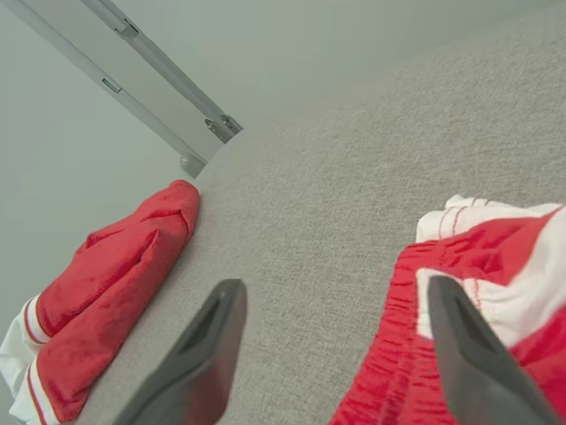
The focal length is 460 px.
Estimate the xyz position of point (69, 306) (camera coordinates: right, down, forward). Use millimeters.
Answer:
(-172, 77, 378)

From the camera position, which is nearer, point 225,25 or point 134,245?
point 134,245

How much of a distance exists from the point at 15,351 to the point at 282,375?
0.937 ft

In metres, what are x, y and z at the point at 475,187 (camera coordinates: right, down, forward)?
(0.091, -0.011, 0.211)

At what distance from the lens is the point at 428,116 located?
0.940 ft

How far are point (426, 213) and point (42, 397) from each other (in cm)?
33.1

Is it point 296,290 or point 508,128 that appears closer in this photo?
point 508,128

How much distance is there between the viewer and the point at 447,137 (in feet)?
0.837

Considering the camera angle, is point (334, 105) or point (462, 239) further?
point (334, 105)

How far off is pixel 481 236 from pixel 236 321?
0.119 meters

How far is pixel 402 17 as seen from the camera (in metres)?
0.643

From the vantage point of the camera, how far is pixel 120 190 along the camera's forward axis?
3.015ft

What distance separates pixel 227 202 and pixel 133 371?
160 mm

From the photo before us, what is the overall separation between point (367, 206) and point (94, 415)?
252 mm

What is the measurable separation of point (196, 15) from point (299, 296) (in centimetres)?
69.5

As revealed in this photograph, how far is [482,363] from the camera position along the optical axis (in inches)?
2.99

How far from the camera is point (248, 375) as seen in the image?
0.771 feet

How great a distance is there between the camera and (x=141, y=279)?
369 mm

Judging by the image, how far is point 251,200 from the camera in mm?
378

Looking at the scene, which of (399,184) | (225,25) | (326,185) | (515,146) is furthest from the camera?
(225,25)

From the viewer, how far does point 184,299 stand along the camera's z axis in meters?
0.344

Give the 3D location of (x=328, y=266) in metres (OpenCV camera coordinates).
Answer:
(0.025, 0.030, 0.247)

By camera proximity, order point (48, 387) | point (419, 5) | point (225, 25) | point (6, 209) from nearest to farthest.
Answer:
1. point (48, 387)
2. point (419, 5)
3. point (6, 209)
4. point (225, 25)
